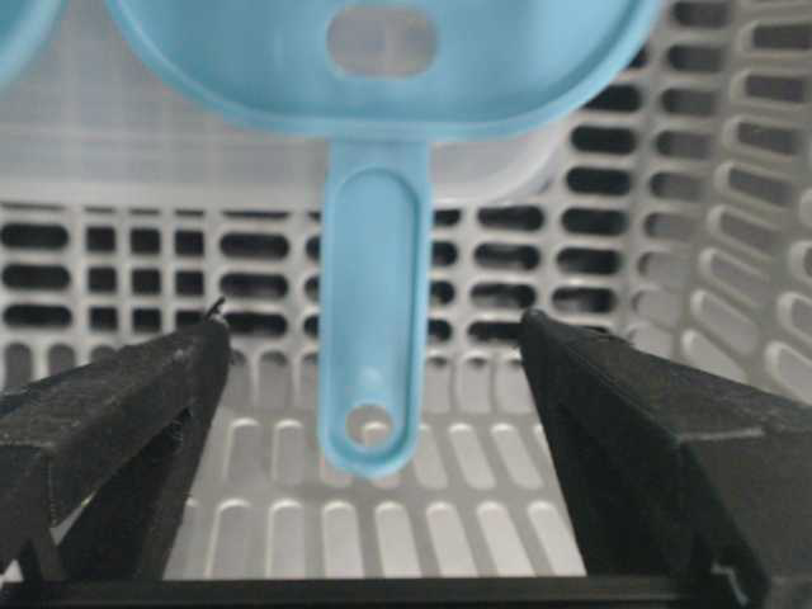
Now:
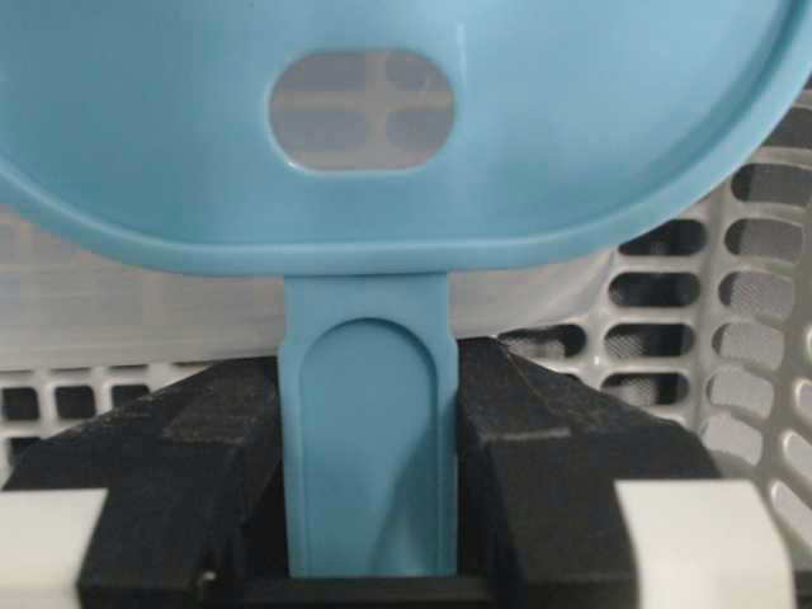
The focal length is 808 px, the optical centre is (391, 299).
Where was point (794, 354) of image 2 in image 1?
[706, 229]
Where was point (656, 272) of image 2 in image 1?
[603, 163]
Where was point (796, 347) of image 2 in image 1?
[707, 222]
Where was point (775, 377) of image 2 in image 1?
[691, 249]
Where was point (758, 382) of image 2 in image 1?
[679, 257]
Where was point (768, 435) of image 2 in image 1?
[684, 297]
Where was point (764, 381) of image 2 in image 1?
[683, 255]
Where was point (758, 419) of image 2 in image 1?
[677, 284]
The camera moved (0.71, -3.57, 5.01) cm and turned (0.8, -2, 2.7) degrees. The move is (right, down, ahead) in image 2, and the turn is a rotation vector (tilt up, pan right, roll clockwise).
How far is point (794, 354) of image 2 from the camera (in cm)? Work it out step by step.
Match in image 1: (706, 229)
Lens distortion: small
Without the rotation = (706, 229) rotated by (-0.8, 2, -2.7) degrees = (735, 224)
Shift in y = 224 - 354 = -130 px
Pixels from centre = 224 - 299 = -75 px
Depth = (focal length × move down - pixels from centre × move ahead) / shift = (808 × (-3.57) - (-75) × 5.01) / (-130) = (-2884.56 - (-375.75)) / (-130) = -2508.81 / (-130) = 19.3 cm
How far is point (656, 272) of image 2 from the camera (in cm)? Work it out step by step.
Match in image 1: (603, 163)
Lens distortion: small
Without the rotation = (603, 163) rotated by (-0.8, 2, -2.7) degrees = (626, 163)
Shift in y = 163 - 272 = -109 px
Pixels from centre = 163 - 299 = -136 px
Depth = (focal length × move down - pixels from centre × move ahead) / shift = (808 × (-3.57) - (-136) × 5.01) / (-109) = (-2884.56 - (-681.36)) / (-109) = -2203.2 / (-109) = 20.2 cm
